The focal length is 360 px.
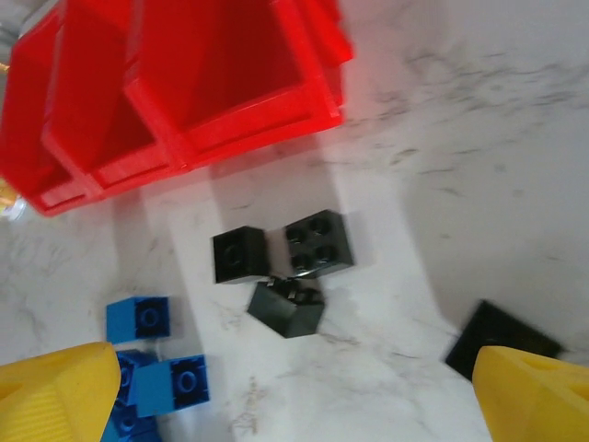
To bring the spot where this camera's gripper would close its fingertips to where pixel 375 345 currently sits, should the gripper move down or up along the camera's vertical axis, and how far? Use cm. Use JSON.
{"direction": "down", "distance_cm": 2.9}

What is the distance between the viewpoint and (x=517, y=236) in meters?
0.163

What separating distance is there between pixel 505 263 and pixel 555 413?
11.0 centimetres

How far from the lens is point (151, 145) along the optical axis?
0.861 ft

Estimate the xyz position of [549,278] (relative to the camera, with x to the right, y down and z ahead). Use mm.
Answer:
(109, 23, 153)

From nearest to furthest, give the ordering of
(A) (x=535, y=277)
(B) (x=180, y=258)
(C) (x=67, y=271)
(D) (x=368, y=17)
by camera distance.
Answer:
(A) (x=535, y=277)
(D) (x=368, y=17)
(B) (x=180, y=258)
(C) (x=67, y=271)

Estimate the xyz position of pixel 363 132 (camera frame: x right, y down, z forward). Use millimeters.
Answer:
(42, -55, 216)

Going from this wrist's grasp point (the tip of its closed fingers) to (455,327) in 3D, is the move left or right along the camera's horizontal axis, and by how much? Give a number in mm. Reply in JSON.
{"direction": "right", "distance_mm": 76}

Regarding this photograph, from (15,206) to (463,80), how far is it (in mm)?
565

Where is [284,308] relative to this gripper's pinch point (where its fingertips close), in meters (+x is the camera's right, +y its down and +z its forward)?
(-0.006, 0.008, 0.097)

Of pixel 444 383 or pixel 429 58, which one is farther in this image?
pixel 429 58

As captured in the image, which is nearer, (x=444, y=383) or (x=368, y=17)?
(x=444, y=383)

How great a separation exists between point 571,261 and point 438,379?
7.8cm

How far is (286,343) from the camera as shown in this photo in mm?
224

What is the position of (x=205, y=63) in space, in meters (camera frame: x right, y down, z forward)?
(-0.066, -0.120, 0.269)

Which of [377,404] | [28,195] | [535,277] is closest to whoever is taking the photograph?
[535,277]

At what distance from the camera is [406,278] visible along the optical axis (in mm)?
188

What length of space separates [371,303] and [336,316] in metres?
0.023

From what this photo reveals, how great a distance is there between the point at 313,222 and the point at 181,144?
0.361ft

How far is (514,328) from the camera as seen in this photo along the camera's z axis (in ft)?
0.455

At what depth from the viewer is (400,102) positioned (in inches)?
8.10

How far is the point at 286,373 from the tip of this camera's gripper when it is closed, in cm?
13.9

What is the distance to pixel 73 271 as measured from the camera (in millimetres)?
395

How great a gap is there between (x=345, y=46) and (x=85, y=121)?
23.4 cm

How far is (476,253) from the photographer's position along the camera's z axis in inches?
6.74

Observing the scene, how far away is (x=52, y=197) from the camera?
1.198 ft
